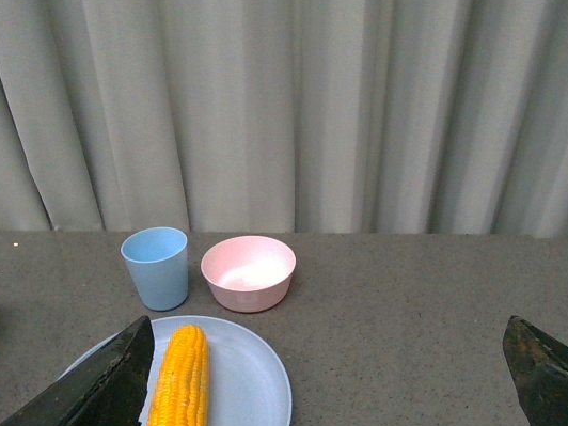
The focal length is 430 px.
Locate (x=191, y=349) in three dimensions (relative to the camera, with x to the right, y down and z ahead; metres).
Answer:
(-0.089, 0.131, 0.402)

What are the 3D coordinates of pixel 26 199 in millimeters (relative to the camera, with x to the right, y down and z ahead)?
(-409, -22, 672)

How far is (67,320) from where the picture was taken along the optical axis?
0.511 meters

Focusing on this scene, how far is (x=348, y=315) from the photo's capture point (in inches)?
20.13

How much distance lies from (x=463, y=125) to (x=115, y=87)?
0.498 metres

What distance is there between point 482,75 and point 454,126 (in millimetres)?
80

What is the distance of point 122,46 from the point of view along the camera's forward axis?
54.2cm

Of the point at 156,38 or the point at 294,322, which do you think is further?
the point at 156,38

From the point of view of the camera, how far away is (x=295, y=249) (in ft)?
2.137

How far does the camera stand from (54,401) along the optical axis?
0.068 m

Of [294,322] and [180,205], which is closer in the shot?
[294,322]

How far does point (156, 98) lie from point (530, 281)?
0.567 m

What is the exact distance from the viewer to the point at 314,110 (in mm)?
621

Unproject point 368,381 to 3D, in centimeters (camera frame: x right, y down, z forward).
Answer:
(8.6, 17.1, 42.3)

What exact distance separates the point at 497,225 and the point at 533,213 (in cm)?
5.9

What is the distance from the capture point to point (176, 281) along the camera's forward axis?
508 mm

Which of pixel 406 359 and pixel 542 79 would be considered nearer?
pixel 406 359

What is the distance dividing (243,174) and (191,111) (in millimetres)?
116

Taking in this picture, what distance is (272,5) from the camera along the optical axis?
0.542 meters

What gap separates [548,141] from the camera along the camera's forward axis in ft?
2.090

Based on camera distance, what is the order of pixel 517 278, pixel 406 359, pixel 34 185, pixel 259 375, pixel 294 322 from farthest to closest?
pixel 34 185 → pixel 517 278 → pixel 294 322 → pixel 406 359 → pixel 259 375

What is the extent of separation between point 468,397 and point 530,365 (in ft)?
1.224

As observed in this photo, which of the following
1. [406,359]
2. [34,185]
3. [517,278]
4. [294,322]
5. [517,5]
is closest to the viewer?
[406,359]
